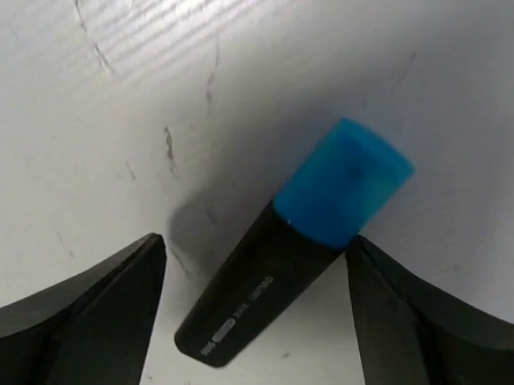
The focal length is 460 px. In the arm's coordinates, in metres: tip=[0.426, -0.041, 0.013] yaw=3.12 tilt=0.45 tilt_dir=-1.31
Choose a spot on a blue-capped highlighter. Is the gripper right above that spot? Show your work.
Blue-capped highlighter: pixel (286, 260)
Going straight down, the gripper lands at: (255, 246)
Error right in the picture ~ 0.012 m
Error up in the picture ~ 0.002 m
Picture right, in the arm's axes = (cos(yaw), sin(yaw)) = (cos(3.12), sin(3.12)) = (-1.000, 0.022)
Picture up, in the arm's axes = (-sin(yaw), cos(yaw)) = (-0.022, -1.000)
Move = error right * picture right + error up * picture up = 0.012 * (-1.000, 0.022) + 0.002 * (-0.022, -1.000) = (-0.012, -0.002) m
Target = tip + move = (0.426, -0.041) + (-0.012, -0.002) = (0.414, -0.043) m
Distance to move = sqrt((-0.012)**2 + (-0.002)**2) = 0.012 m
Lined up (within 0.02 m)? 0.012 < 0.02, so yes
